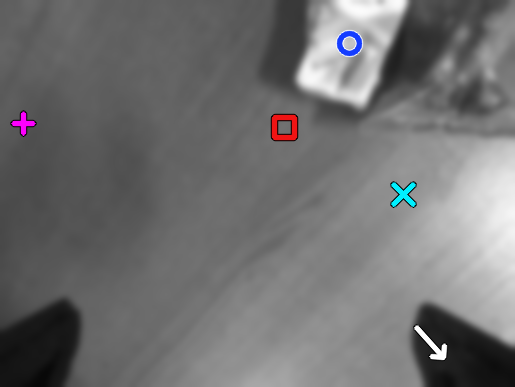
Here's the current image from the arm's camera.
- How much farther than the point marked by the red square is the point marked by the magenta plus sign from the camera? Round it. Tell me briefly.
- Something like 5 cm.
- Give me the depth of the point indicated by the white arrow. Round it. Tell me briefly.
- Approximately 8 cm.
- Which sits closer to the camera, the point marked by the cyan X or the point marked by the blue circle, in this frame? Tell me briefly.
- Looks like the point marked by the blue circle.
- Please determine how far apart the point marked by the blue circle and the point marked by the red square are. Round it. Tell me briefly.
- Straight line: 9 cm.
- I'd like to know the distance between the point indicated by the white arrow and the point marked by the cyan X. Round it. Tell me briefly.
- About 22 cm.
